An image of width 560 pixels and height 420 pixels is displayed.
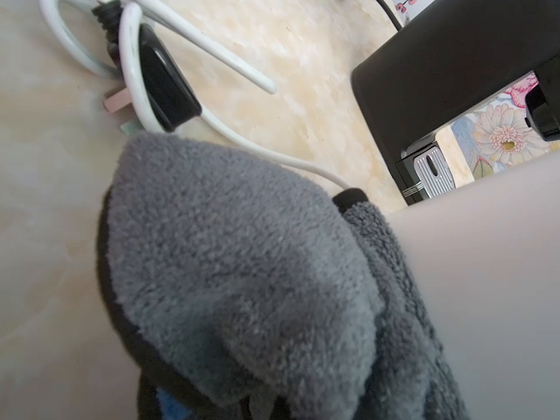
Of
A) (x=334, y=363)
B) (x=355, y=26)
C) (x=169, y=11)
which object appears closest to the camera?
(x=334, y=363)

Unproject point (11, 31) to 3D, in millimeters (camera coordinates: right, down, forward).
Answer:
(-122, -78, 154)

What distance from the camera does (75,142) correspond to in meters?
0.154

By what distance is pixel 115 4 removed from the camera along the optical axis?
14.0 centimetres

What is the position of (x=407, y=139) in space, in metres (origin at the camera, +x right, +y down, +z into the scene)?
(0.141, -0.073, 0.301)

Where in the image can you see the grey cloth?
(236, 272)

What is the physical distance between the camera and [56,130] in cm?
15.1

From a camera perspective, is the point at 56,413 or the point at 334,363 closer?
the point at 334,363

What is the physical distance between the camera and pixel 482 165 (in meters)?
0.564

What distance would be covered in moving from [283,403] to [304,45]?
1.010 feet

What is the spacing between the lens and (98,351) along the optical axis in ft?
0.441

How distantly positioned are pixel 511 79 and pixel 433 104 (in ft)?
0.225

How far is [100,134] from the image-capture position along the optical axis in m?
0.161

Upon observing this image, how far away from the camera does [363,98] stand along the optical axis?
324 mm

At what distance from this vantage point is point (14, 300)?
0.126m

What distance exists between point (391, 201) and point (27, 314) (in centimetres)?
28.6

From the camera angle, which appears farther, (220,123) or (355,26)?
(355,26)
